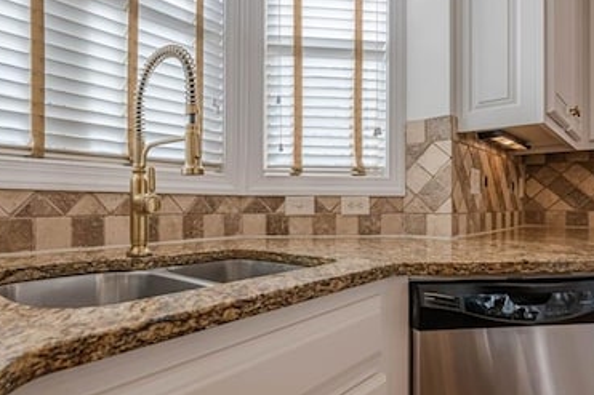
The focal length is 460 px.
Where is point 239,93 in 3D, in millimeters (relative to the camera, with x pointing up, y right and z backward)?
(414, -238, -1810)

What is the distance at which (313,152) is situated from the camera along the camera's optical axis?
6.32 ft

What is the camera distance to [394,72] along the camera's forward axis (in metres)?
2.03

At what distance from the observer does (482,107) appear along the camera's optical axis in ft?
6.16

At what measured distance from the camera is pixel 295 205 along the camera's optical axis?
1.87 metres

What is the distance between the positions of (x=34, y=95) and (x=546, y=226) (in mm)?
2892

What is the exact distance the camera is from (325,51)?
1.96 meters

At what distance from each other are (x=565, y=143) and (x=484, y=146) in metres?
0.40

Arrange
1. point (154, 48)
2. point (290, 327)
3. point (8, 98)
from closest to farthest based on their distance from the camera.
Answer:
1. point (290, 327)
2. point (8, 98)
3. point (154, 48)

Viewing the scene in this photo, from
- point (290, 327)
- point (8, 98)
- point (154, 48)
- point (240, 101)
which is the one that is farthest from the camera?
point (240, 101)

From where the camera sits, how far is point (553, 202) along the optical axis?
3032 mm

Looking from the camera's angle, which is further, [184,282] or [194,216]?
[194,216]

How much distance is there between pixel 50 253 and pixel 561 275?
1.38 metres

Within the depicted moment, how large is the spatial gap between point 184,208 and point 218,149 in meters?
0.30

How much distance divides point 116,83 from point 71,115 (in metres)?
0.19

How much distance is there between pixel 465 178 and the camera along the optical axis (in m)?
2.02

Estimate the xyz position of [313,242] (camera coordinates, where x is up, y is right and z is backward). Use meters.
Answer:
(-0.16, 0.05, -1.70)

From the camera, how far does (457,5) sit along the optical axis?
1.92 metres

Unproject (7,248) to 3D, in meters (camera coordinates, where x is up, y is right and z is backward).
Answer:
(-0.13, -0.76, -1.10)

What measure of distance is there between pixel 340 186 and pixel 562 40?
3.38 ft

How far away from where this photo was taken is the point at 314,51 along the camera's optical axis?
194 cm

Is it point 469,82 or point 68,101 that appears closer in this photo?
point 68,101

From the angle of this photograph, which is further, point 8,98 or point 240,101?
point 240,101
